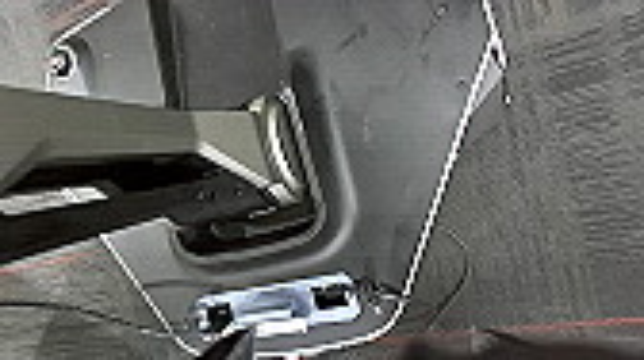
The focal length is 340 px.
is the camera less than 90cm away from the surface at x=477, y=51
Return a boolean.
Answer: true
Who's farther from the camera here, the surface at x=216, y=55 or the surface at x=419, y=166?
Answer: the surface at x=216, y=55
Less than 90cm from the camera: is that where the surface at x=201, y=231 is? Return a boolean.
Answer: true
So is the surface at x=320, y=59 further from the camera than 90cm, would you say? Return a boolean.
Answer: false
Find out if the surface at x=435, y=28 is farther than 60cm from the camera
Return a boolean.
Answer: false
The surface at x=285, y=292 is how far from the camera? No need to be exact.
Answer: 42cm
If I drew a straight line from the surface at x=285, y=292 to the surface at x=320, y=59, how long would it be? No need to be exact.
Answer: 29cm
